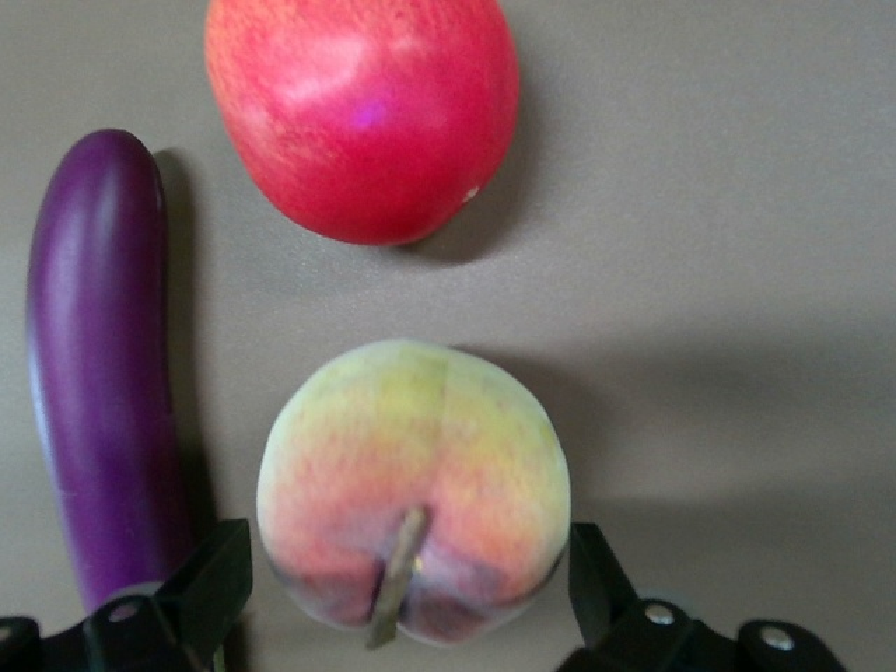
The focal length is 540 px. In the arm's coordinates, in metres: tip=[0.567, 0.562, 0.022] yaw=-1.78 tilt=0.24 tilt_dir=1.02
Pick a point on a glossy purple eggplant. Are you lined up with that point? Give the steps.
Glossy purple eggplant: pixel (101, 392)
Where the gripper would land: (415, 535)
Gap right in the picture ≈ -0.100 m
Gap up in the picture ≈ 0.043 m
Picture right, in the arm's axes = (cos(yaw), sin(yaw)) = (cos(-1.78), sin(-1.78)) = (-0.208, -0.978)
Picture up, in the arm's axes = (-sin(yaw), cos(yaw)) = (0.978, -0.208)
Move = gap right × picture right + gap up × picture up = -0.100 × (-0.208, -0.978) + 0.043 × (0.978, -0.208) = (0.063, 0.089) m
Target = tip + move = (0.567, 0.562) + (0.063, 0.089) = (0.630, 0.651) m
Distance to move = √(0.063² + 0.089²) = 0.109 m
Lined up (within 0.02 m)? 0.109 ≥ 0.02, so no
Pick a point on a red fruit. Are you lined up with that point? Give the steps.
Red fruit: pixel (368, 111)
Where the gripper would land: (415, 535)
Gap right in the picture ≈ 0.004 m
Gap up in the picture ≈ 0.109 m
Picture right, in the arm's axes = (cos(yaw), sin(yaw)) = (cos(-1.78), sin(-1.78)) = (-0.208, -0.978)
Picture up, in the arm's axes = (-sin(yaw), cos(yaw)) = (0.978, -0.208)
Move = gap right × picture right + gap up × picture up = 0.004 × (-0.208, -0.978) + 0.109 × (0.978, -0.208) = (0.106, -0.027) m
Target = tip + move = (0.567, 0.562) + (0.106, -0.027) = (0.673, 0.535) m
Distance to move = √(0.106² + (-0.027)²) = 0.109 m
Lined up (within 0.02 m)? 0.109 ≥ 0.02, so no
